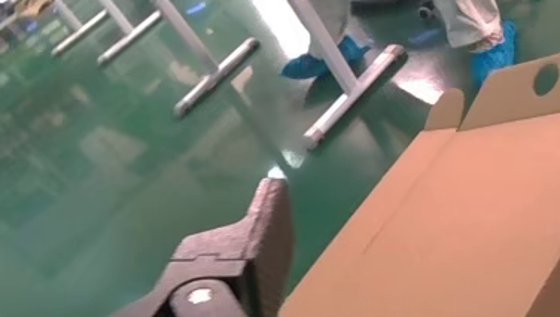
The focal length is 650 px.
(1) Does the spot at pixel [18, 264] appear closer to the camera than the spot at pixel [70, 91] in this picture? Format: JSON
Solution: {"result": true}
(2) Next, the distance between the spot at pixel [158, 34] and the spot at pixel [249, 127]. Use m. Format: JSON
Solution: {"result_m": 1.56}
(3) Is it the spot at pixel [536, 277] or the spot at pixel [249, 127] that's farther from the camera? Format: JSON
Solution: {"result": "spot at pixel [249, 127]"}
